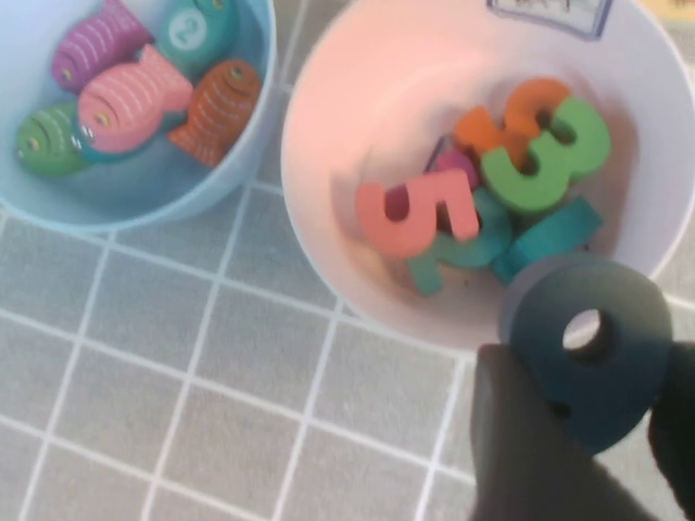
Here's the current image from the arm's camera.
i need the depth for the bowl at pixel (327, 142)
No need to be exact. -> 225 mm
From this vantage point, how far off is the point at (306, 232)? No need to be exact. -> 205 mm
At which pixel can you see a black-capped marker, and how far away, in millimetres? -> I don't see a black-capped marker.
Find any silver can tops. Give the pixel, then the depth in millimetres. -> No silver can tops in view, so I can't say.
